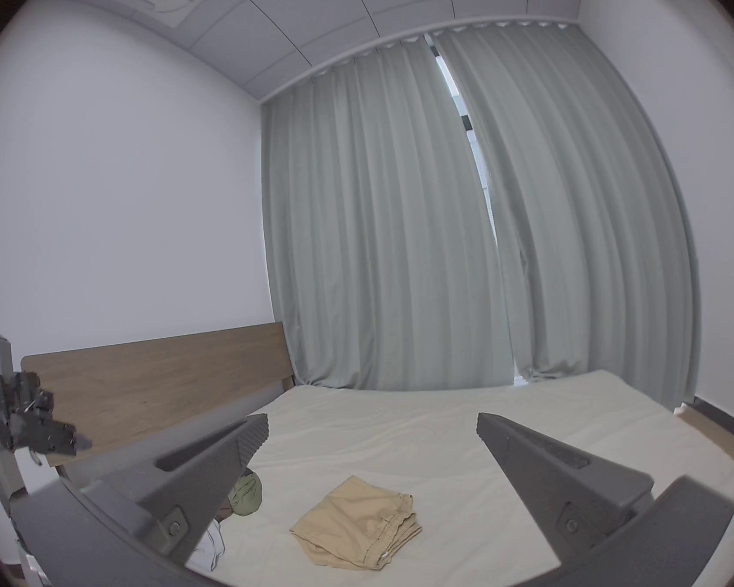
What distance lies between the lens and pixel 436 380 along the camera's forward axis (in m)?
1.225

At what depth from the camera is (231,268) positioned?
1330 mm

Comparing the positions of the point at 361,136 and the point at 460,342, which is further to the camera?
the point at 361,136

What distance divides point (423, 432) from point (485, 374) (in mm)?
558

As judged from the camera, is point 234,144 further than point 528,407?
Yes

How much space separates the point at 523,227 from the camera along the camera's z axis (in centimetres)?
100.7

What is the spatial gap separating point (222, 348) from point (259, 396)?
39.5 centimetres

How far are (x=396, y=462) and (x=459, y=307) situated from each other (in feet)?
2.717

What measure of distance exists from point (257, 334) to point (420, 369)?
103.9 cm

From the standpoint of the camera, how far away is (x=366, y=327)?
1.394 meters

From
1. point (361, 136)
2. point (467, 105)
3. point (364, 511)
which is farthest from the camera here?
point (361, 136)

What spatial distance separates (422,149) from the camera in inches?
47.41

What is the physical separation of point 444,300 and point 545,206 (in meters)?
0.747

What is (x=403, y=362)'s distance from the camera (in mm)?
1309

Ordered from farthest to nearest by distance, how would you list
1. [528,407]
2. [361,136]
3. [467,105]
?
[361,136], [467,105], [528,407]

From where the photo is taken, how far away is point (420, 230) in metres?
1.239

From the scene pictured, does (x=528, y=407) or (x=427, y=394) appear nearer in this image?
(x=528, y=407)

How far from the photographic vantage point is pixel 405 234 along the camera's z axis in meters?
1.255

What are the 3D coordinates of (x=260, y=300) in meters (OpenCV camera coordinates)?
(-0.754, 0.045, 1.519)

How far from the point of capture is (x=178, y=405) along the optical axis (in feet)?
2.561

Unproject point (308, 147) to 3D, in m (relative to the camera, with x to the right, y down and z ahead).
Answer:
(-0.439, -1.104, 1.510)

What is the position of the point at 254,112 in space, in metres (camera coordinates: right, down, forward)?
(-1.037, -1.669, 1.622)

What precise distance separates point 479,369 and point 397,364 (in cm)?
47.8
